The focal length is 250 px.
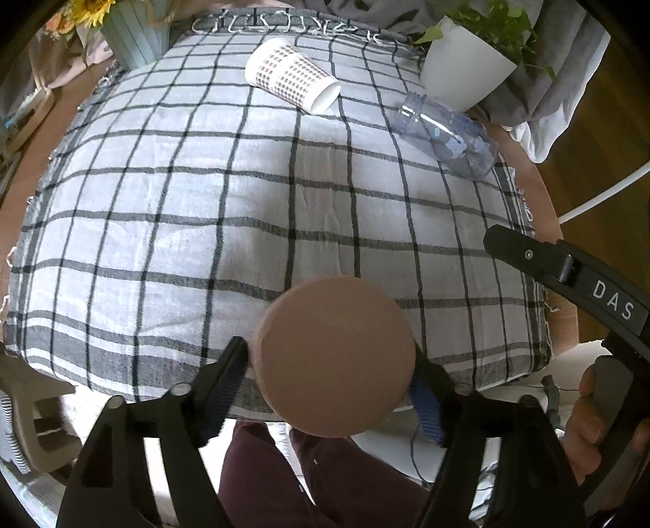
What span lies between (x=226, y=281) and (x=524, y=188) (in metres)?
0.480

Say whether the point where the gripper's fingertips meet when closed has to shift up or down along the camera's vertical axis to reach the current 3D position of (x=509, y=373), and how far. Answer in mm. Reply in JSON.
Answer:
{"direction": "down", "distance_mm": 77}

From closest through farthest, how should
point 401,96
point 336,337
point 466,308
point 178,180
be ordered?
point 336,337 < point 178,180 < point 466,308 < point 401,96

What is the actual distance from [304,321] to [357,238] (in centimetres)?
14.3

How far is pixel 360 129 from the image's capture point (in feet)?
0.811

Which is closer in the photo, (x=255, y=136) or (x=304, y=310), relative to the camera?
(x=304, y=310)

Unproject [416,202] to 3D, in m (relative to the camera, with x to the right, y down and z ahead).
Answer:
(0.096, -0.074, 0.234)

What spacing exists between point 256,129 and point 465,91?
0.343 meters

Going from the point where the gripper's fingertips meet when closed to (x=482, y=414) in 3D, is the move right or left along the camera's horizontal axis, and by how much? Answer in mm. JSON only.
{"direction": "right", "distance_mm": 52}

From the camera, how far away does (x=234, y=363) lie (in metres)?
0.092

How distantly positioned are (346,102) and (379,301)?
0.285 metres

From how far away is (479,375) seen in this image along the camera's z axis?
199 millimetres

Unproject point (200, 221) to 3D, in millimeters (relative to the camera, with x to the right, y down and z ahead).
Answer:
(-100, -44, 184)

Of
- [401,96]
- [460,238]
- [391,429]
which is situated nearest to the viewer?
[460,238]

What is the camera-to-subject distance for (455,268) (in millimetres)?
223

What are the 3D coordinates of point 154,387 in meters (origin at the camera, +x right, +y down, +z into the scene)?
(-0.127, 0.085, 0.144)

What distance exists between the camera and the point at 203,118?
0.211m

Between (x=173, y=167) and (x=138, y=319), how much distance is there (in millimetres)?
142

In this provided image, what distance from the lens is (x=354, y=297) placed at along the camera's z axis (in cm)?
8.3

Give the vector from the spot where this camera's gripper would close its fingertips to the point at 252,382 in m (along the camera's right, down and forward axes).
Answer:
(-0.049, 0.042, 0.031)

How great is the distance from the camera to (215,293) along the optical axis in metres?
0.173

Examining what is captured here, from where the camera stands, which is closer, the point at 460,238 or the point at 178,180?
the point at 178,180

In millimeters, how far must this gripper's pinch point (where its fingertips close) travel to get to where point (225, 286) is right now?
89

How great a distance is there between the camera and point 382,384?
0.077 meters

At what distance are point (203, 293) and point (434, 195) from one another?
244mm

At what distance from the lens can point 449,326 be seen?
0.205 m
